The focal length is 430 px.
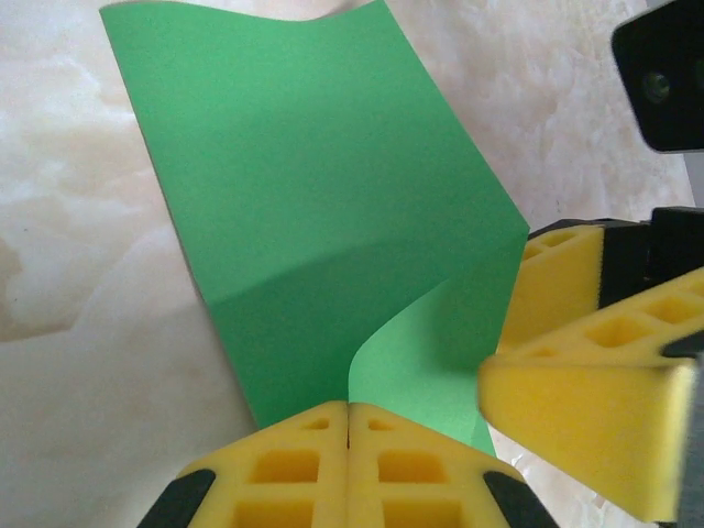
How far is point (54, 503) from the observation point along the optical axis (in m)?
0.09

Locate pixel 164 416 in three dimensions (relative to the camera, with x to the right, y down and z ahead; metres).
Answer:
(-0.044, 0.036, 0.104)

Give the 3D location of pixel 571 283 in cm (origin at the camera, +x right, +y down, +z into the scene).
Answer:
(7.4, 0.5, 14.0)

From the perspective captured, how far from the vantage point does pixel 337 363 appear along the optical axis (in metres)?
0.12

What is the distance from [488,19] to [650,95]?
0.419 feet

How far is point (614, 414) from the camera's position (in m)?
0.08

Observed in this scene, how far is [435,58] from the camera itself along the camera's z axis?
0.19 meters

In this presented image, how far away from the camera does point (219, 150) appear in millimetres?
122

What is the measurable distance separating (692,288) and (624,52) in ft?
0.26

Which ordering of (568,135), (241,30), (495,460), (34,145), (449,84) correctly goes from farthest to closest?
(568,135) → (449,84) → (241,30) → (34,145) → (495,460)

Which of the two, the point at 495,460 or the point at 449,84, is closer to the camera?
the point at 495,460

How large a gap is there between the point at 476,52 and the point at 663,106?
4.33 inches

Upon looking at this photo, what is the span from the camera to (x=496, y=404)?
0.319ft

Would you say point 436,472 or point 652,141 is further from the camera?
point 652,141

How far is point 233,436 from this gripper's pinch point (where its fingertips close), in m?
0.04

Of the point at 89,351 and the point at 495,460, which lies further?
the point at 89,351

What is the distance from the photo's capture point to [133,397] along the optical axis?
3.95 inches

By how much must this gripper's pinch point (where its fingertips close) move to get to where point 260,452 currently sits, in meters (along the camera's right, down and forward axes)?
(-0.015, -0.004, -0.024)

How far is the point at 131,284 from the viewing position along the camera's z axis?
103mm

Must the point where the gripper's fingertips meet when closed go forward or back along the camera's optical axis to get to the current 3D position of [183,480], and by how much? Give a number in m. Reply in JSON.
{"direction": "back", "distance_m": 0.032}

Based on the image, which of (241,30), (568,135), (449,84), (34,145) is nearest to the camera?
(34,145)

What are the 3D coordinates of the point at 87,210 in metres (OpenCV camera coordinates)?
(-0.059, -0.013, 0.099)

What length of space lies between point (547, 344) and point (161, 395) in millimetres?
91

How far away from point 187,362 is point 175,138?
0.06 metres

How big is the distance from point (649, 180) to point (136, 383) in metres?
0.42

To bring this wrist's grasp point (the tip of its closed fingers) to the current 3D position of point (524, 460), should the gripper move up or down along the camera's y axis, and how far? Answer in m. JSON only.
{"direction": "down", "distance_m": 0.055}

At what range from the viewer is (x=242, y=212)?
0.404 ft
